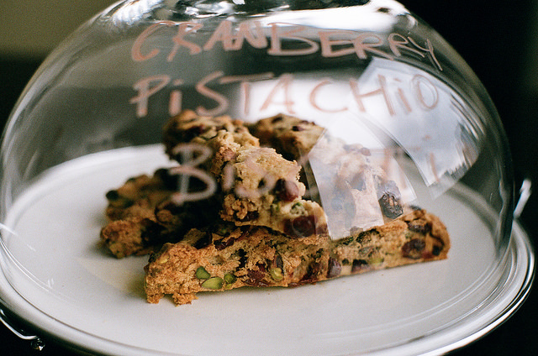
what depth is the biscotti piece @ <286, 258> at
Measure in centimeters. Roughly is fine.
approximately 35 cm
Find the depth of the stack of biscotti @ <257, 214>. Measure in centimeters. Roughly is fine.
approximately 33 cm
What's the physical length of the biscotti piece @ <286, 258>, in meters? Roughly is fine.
approximately 0.13 m
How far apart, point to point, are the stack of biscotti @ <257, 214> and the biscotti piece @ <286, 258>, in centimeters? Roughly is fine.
approximately 3 cm
